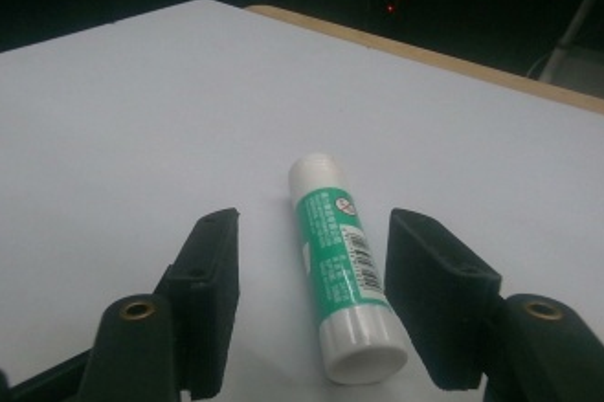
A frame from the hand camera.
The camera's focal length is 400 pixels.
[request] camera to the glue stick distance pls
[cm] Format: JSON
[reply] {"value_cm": 13.2}
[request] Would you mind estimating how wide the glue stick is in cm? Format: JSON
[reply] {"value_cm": 2.3}
